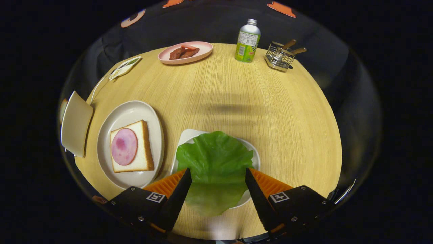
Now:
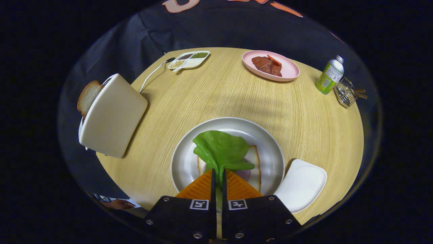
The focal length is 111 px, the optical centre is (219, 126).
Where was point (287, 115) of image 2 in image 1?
[184, 88]
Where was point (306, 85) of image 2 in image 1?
[222, 59]
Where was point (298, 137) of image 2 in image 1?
[196, 105]
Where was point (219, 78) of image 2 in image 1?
[138, 76]
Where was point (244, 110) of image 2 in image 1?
[146, 95]
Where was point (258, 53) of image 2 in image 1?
[177, 46]
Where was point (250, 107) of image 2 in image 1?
[151, 91]
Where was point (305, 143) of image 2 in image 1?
[206, 110]
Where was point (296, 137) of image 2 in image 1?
[192, 106]
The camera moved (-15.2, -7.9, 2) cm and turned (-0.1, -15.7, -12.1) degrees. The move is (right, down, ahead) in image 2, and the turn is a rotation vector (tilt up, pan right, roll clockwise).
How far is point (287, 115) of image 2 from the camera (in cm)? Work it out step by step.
In image 1: (184, 88)
Lens distortion: too large to triangulate
Estimated depth ≈ 22.8 cm
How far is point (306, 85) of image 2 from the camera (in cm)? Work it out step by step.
In image 1: (222, 59)
Lens distortion: too large to triangulate
Estimated depth ≈ 26.1 cm
